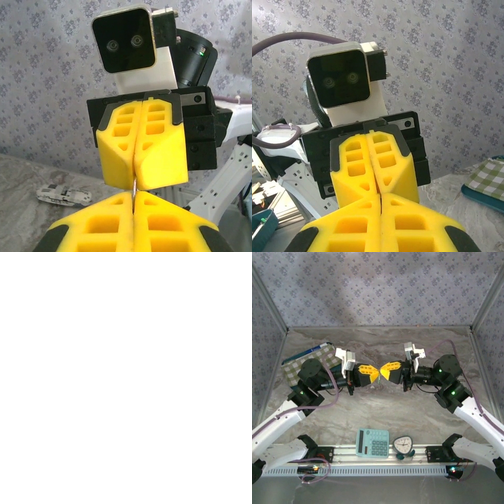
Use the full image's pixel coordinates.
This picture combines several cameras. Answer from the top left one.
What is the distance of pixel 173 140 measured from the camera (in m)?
0.10

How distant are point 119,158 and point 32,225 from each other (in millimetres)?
536

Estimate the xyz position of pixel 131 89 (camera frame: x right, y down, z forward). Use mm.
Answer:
(5, -32, 181)

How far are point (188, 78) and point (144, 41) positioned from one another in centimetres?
9.3

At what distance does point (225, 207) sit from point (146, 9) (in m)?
0.43

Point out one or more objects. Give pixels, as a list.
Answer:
- keyring [134, 185]

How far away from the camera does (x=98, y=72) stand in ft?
2.30

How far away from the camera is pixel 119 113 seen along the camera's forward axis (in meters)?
0.14

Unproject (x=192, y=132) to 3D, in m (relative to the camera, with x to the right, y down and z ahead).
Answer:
(0.053, 0.005, 0.164)

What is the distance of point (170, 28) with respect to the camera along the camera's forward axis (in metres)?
0.15

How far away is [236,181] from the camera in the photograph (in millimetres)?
418

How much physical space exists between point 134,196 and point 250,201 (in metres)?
0.86

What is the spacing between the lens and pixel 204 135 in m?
0.16

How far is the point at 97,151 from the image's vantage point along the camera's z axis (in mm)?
802

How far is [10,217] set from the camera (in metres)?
0.53

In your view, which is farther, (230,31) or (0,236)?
(230,31)

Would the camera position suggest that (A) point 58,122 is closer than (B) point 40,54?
No

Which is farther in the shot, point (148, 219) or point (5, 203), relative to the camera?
point (5, 203)
